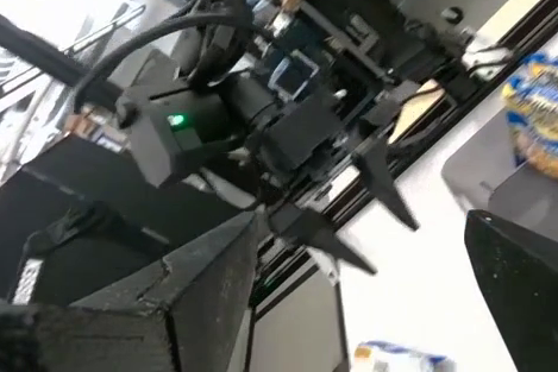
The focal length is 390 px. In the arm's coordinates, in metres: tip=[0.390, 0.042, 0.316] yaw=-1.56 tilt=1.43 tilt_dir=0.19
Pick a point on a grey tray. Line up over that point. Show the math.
Grey tray: pixel (483, 176)
Going straight down, the gripper lands: below the picture
Error right in the picture: about -0.039 m
Error up in the picture: about 0.307 m
Picture right, in the arm's axes = (cos(yaw), sin(yaw)) = (cos(-1.56), sin(-1.56)) = (0.011, -1.000)
Picture up, in the arm's axes = (-sin(yaw), cos(yaw)) = (1.000, 0.011)
Move = error right * picture right + error up * picture up = -0.039 * (0.011, -1.000) + 0.307 * (1.000, 0.011) = (0.307, 0.042) m
Target = tip + move = (0.390, 0.042) + (0.307, 0.042) = (0.697, 0.084) m
Distance to move = sqrt(0.307^2 + 0.042^2) = 0.310 m
Lined up to begin with (within 0.02 m)? 0.310 >= 0.02, so no
